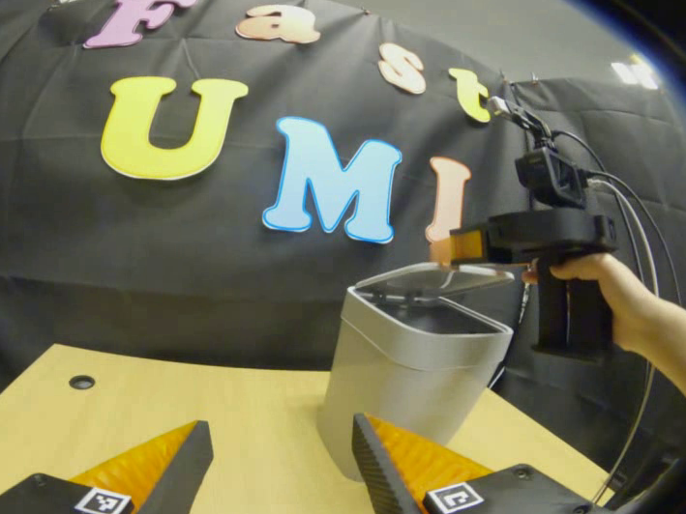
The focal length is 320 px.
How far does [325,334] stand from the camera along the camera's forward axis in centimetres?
79.1

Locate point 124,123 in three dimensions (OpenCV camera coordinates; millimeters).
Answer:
(-470, -379, 523)

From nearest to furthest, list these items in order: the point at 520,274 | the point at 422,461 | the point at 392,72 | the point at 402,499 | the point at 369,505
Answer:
1. the point at 402,499
2. the point at 422,461
3. the point at 369,505
4. the point at 392,72
5. the point at 520,274

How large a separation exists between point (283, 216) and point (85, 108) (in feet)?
1.96

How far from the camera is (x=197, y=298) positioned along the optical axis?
2.127 feet

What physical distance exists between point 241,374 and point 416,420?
0.45 metres

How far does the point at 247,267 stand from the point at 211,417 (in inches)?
15.26

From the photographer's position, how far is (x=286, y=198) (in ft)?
2.26

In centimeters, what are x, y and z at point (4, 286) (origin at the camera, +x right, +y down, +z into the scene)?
(-82.6, 5.0, 41.5)

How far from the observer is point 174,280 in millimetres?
622

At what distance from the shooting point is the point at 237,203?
662 millimetres

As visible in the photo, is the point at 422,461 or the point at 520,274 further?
the point at 520,274

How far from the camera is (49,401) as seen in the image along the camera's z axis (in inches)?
12.02

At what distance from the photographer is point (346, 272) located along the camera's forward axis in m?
0.78

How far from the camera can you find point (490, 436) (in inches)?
21.16

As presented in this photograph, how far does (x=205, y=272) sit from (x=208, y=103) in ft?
1.52

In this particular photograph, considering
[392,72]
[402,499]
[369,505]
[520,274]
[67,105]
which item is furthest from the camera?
[520,274]

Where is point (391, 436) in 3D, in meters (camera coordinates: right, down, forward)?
(0.026, 0.087, 0.115)

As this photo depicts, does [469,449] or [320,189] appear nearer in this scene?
[469,449]

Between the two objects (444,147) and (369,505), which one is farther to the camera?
(444,147)

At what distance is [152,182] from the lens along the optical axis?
575 millimetres

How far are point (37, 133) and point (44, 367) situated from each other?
65.5cm

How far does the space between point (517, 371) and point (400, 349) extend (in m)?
0.80
